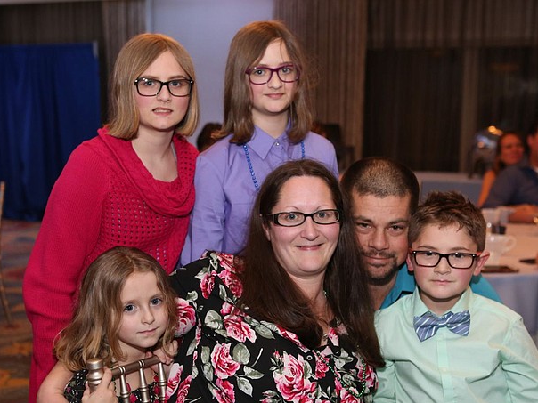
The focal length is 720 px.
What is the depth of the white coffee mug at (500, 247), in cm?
332.6
